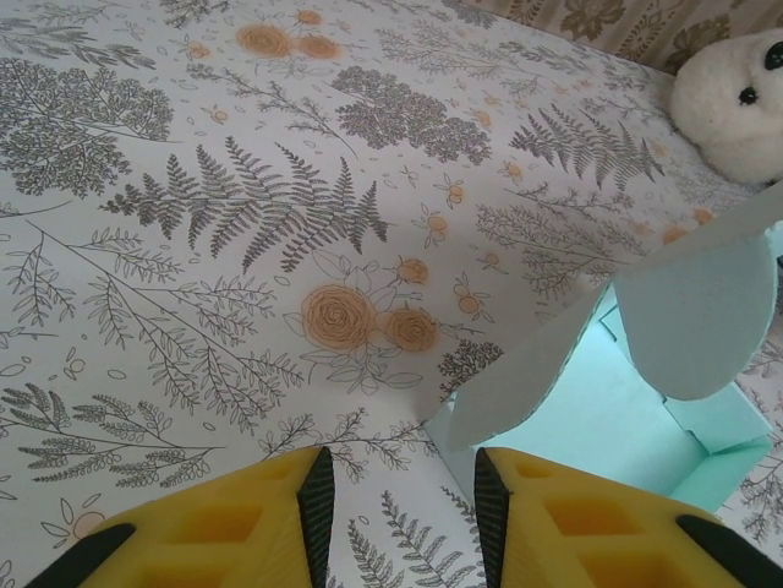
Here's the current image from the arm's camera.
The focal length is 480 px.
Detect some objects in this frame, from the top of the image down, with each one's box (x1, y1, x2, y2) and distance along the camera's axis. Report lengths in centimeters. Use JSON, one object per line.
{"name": "white plush toy", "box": [669, 28, 783, 184], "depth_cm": 41.9}
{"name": "light blue cardboard box", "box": [425, 185, 783, 512], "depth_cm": 29.0}

